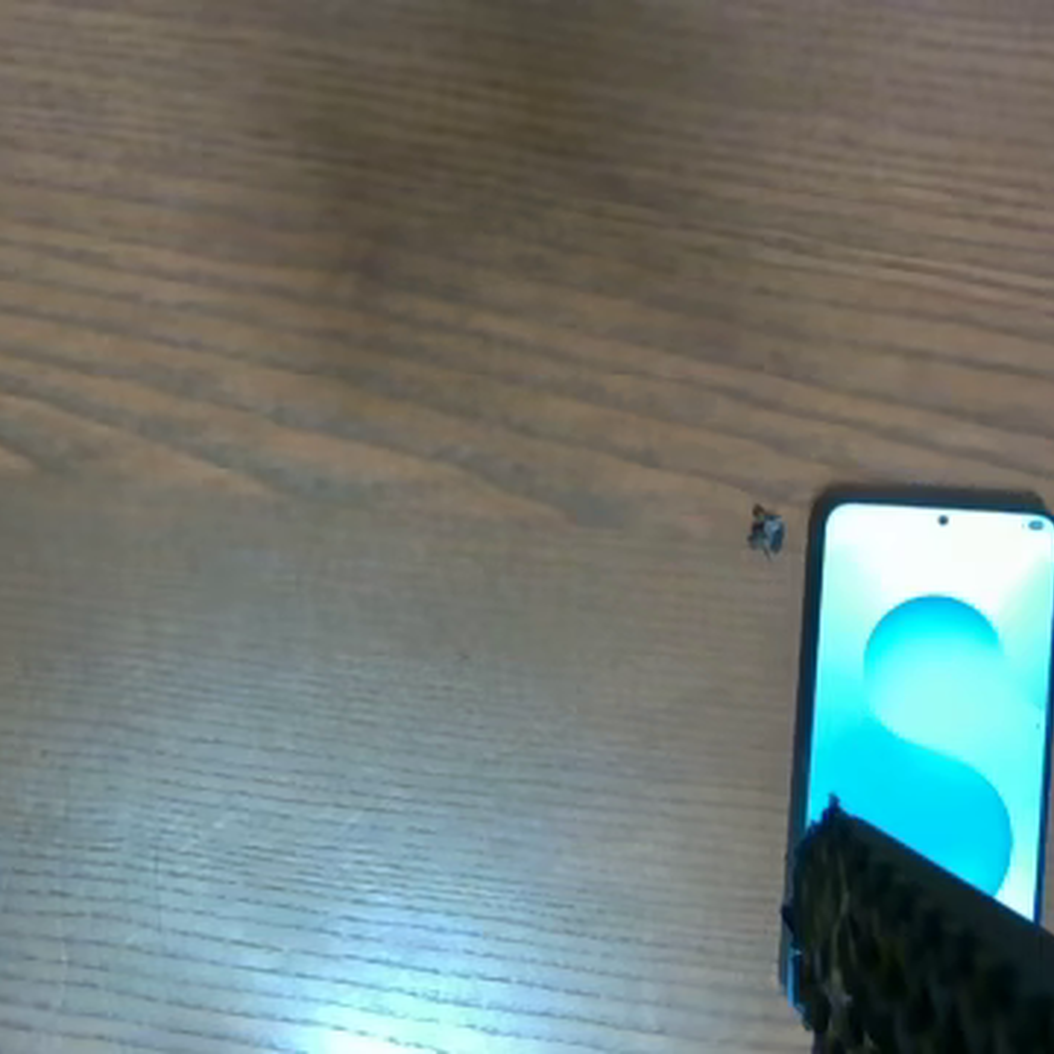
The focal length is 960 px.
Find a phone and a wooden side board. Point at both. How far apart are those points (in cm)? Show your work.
Phone: at (932, 560), depth ≈ 28.3 cm
Wooden side board: at (379, 771), depth ≈ 28.9 cm
Difference across the image ≈ 17.7 cm
Depth difference = 28.9 - 28.3 = 0.6 cm
Total distance = sqrt(difference across the image^2 + depth difference^2) = sqrt(17.7^2 + 0.6^2) = 17.7 cm
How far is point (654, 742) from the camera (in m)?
0.290
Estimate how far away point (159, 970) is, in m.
0.287
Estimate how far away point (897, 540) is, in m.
0.283
